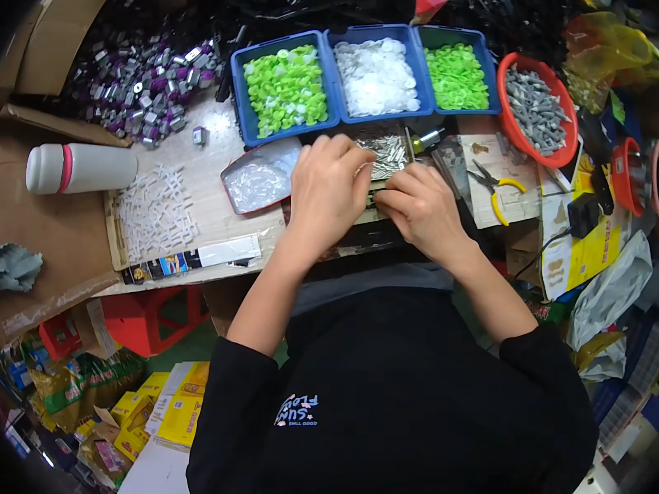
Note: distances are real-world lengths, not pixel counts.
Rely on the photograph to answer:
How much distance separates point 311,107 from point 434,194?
0.188 metres

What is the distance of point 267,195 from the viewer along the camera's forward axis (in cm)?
33.8

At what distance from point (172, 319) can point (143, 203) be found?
0.609 m

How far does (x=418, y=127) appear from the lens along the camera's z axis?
0.317m

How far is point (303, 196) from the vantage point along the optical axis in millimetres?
238

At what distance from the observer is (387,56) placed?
259 millimetres

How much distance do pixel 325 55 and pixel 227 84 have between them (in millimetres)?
140

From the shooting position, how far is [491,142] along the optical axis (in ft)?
1.045

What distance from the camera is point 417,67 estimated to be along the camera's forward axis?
25.3cm

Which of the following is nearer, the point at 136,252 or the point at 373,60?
the point at 373,60

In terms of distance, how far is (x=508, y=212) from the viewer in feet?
1.136

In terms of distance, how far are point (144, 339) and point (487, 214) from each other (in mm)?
1024

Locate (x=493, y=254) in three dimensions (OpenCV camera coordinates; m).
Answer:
(0.779, 0.041, 1.024)

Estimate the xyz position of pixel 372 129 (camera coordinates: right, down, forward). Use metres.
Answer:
(0.056, -0.156, 0.306)

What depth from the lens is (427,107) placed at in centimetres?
27.1

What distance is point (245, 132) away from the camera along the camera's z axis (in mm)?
282

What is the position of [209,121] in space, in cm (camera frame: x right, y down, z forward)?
(-18.3, -18.7, 31.6)

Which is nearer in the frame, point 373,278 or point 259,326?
point 259,326

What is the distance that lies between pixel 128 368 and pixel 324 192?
1.740 meters

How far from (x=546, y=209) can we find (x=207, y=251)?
58.2 centimetres
